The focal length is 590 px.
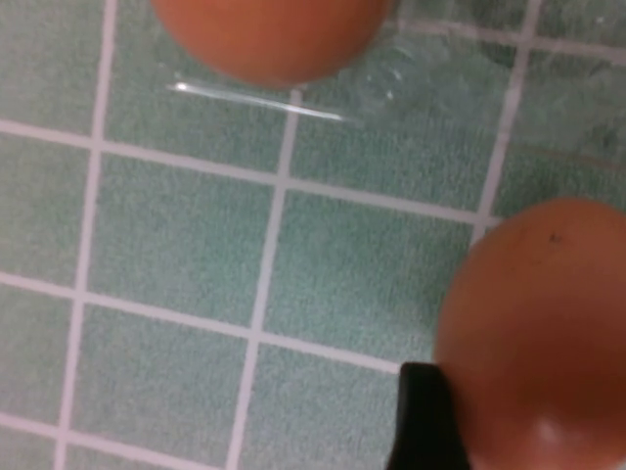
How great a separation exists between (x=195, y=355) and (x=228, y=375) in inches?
0.40

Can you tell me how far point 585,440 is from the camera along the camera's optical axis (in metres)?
0.092

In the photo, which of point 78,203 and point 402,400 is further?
point 78,203

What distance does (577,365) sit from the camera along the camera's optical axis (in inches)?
3.72

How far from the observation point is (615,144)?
0.130m

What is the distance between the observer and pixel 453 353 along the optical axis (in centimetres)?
10.9

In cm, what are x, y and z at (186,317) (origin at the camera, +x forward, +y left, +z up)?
(15.4, 3.2, -1.8)

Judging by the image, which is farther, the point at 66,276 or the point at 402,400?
the point at 66,276

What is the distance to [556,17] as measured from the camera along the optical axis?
127 millimetres

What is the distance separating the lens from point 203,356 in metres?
0.155

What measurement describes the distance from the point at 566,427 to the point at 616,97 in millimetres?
74

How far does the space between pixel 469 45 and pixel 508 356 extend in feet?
0.228

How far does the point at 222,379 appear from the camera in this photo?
0.155 metres

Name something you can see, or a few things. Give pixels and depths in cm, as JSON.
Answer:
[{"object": "egg", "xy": [534, 333], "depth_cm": 9.9}]

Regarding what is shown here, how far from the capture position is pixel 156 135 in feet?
0.481

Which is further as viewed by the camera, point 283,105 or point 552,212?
point 283,105

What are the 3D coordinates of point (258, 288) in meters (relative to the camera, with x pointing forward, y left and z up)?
(0.149, 0.013, -0.010)

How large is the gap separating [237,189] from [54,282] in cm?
5.6
